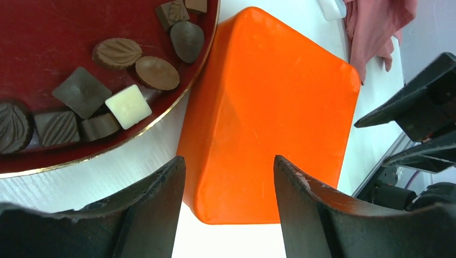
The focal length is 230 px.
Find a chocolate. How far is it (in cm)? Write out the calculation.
Position in the image: (81, 92)
Edges: (70, 107), (95, 78)
Span in pixels = √((95 − 70)² + (107 − 78)²) = 38 px
Actual span ≈ 2.6 cm
Depth = focal length × actual span ÷ span in pixels = 230 × 2.6 ÷ 38 = 15.7 cm
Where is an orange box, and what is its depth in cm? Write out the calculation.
Position in the image: (276, 88)
Edges: (244, 223), (289, 27)
Span in pixels = √((289 − 244)² + (223 − 27)²) = 201 px
Actual span ≈ 18.2 cm
Depth = focal length × actual span ÷ span in pixels = 230 × 18.2 ÷ 201 = 20.8 cm
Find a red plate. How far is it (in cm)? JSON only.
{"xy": [52, 29], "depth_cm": 16.4}
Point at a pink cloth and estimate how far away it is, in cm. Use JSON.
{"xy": [377, 18], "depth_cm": 35.0}
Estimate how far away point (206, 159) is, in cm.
18.2
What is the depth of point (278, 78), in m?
0.213
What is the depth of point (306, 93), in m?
0.235
